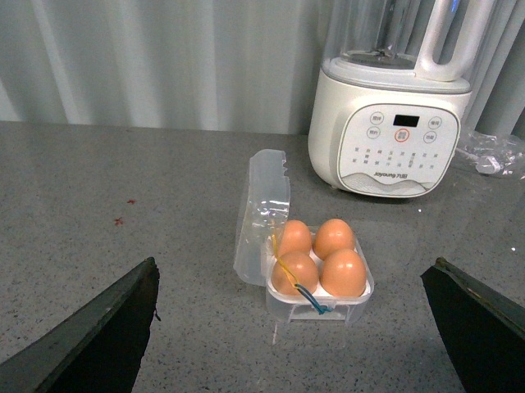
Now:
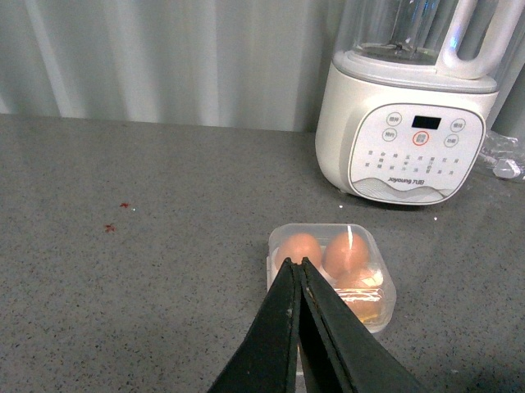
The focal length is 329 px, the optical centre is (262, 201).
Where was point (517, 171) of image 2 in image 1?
[497, 167]
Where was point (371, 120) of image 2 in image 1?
[356, 120]
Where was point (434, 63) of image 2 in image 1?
[413, 67]
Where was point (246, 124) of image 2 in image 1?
[243, 128]
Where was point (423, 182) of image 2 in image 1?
[406, 176]
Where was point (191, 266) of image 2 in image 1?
[194, 253]
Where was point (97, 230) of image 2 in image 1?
[107, 223]
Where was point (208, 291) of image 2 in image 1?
[210, 275]
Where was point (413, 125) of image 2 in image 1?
[395, 123]
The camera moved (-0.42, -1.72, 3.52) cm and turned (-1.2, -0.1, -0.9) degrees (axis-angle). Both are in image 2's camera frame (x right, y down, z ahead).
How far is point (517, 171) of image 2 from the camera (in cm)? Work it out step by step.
Same point in image 1: (497, 167)
Lens distortion: small
Without the rotation = (497, 167) rotated by (1.2, 0.1, 0.9) degrees = (499, 164)
Shift in x = 499 - 517 = -18 px
Pixels from centre = 499 - 262 = 237 px
Depth = (focal length * move right - pixels from centre * move ahead) / shift = (329 * (-0.42) - 237 * 3.52) / (-18) = (-138.18 - 834.24) / (-18) = -972.42 / (-18) = 54.0 cm
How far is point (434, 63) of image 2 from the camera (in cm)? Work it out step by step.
Same point in image 1: (413, 67)
Lens distortion: small
Without the rotation = (413, 67) rotated by (1.2, 0.1, 0.9) degrees = (417, 61)
Shift in x = 417 - 434 = -17 px
Pixels from centre = 417 - 262 = 155 px
Depth = (focal length * move right - pixels from centre * move ahead) / shift = (329 * (-0.42) - 155 * 3.52) / (-17) = (-138.18 - 545.6) / (-17) = -683.78 / (-17) = 40.2 cm
